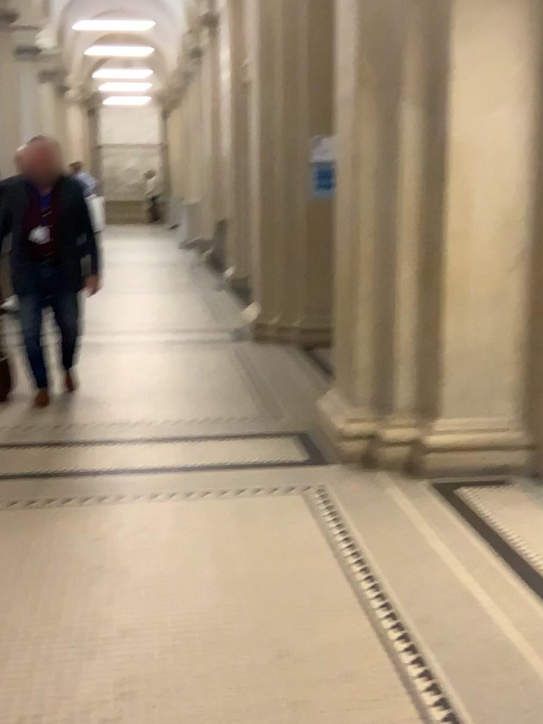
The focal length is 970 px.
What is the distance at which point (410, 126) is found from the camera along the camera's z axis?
184 inches

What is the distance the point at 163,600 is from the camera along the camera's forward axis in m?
3.38

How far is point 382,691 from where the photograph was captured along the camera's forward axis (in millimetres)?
2751

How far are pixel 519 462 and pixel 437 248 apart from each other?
3.71 ft

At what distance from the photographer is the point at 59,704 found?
2.70 meters

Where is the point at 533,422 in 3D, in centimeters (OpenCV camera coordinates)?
(129, 30, 475)

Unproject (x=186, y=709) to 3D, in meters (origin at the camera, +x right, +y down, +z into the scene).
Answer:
(-0.23, 0.96, 2.67)

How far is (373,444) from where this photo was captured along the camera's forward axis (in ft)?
16.1

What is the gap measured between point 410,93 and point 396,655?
2771 millimetres

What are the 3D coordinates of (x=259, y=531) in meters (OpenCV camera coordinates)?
(-0.05, 0.70, 4.00)

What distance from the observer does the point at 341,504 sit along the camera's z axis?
4329mm

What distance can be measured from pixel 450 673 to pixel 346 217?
8.81 ft

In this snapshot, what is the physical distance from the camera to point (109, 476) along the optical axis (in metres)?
4.71

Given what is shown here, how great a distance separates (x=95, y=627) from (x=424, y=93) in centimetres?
291

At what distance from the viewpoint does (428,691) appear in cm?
275

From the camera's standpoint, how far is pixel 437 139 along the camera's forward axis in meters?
4.67
